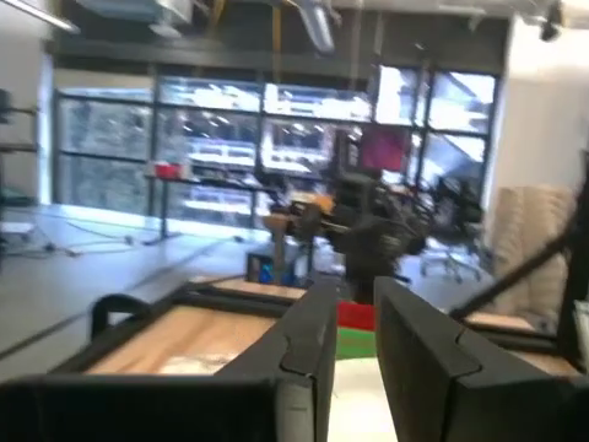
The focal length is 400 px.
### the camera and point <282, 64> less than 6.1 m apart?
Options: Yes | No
Yes

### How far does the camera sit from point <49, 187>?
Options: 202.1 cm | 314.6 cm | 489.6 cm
489.6 cm

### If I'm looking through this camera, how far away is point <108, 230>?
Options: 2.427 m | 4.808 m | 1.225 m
4.808 m

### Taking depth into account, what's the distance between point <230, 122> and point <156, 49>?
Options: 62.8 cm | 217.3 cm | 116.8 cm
116.8 cm

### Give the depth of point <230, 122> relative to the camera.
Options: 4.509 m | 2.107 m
4.509 m

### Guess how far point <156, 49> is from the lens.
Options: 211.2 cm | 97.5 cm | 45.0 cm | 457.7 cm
457.7 cm

